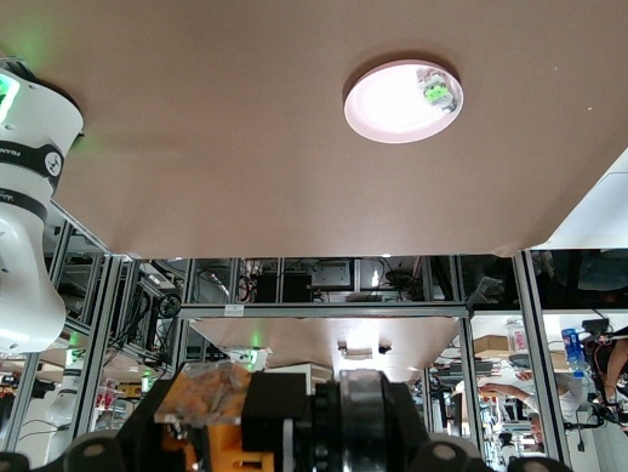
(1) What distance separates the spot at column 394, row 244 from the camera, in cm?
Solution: 127.1 cm.
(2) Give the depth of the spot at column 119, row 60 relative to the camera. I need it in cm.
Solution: 67.5 cm.
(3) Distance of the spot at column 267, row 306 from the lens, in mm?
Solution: 1998 mm.
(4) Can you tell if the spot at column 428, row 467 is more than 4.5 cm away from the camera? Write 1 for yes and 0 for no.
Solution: 1
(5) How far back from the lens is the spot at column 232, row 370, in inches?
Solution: 5.7 in.
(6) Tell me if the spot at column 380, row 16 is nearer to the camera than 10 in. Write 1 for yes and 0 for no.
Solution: 0
